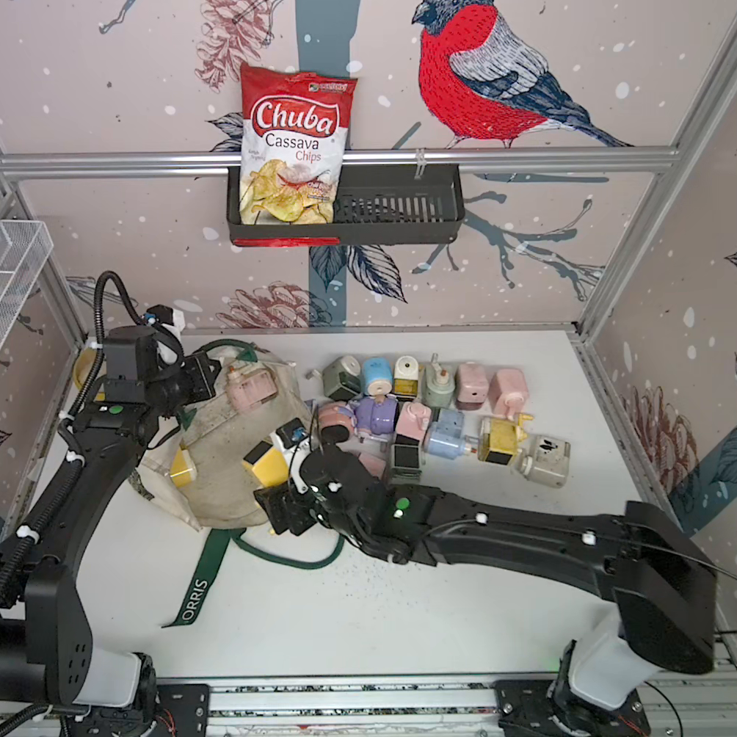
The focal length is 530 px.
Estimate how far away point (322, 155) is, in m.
0.87
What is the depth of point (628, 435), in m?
1.11
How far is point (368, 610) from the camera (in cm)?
84.8
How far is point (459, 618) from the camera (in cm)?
83.4
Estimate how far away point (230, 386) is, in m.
1.04
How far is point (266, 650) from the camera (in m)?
0.81
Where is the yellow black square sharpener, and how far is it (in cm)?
(498, 439), 99.3 cm
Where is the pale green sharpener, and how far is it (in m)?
(439, 392), 1.047 m
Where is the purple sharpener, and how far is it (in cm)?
(381, 417), 101.0 cm
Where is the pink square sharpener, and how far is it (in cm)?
(510, 388), 103.5 cm
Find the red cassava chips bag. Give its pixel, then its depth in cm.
(292, 159), 86.3 cm
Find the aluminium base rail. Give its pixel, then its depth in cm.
(280, 735), 73.5 cm
